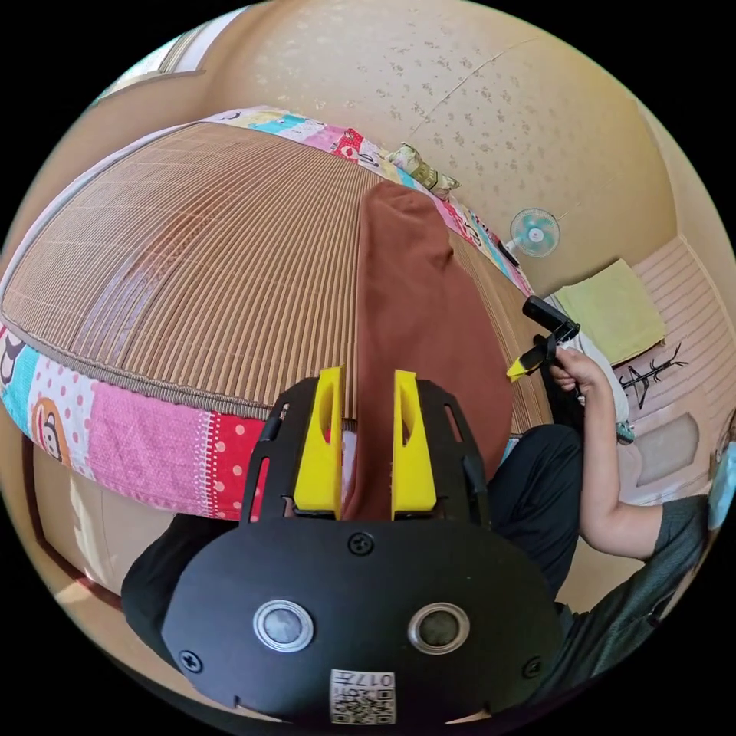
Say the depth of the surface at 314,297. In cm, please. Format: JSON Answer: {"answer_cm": 27.2}
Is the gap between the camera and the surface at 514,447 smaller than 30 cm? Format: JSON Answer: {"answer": false}
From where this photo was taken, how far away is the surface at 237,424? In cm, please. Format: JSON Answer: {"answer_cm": 17.4}
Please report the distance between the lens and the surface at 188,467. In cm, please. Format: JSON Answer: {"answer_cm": 13.8}
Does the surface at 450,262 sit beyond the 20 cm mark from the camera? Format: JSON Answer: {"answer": true}
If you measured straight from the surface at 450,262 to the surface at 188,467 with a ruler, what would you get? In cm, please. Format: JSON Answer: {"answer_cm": 60.9}
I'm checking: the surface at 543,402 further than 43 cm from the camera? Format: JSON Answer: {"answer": true}
